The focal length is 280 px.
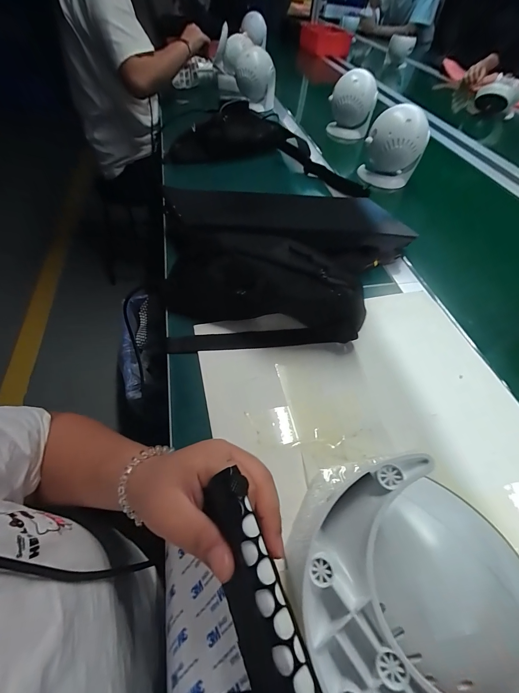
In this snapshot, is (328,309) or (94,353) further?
(94,353)

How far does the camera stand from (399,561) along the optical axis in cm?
14.4

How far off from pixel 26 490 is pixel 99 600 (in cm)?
12.1

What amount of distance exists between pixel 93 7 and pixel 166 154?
0.574 metres

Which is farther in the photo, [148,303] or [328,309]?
[148,303]

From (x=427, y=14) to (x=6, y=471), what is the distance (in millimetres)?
2921

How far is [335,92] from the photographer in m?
0.747

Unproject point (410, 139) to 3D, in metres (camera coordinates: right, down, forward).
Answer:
(0.300, -0.410, 0.561)

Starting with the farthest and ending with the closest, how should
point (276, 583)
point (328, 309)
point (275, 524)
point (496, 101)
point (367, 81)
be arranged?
point (496, 101), point (367, 81), point (328, 309), point (275, 524), point (276, 583)

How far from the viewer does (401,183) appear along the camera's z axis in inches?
25.82

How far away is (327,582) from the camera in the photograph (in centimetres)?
13.5

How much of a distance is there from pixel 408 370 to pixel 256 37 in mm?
1611

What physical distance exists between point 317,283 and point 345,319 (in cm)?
5.6

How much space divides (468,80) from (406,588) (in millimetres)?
1796

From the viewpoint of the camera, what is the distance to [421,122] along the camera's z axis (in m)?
0.566

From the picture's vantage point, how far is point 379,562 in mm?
147

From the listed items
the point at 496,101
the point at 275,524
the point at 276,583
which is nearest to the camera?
the point at 276,583

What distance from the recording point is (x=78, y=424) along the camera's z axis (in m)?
0.300

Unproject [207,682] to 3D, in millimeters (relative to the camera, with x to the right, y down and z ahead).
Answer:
(-32, 205, 173)

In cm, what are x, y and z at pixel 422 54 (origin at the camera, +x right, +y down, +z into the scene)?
(107.9, -193.4, 187.7)

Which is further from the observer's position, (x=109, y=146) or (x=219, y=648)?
(x=109, y=146)

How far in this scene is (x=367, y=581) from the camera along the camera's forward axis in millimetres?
131

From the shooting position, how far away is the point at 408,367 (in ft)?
1.188
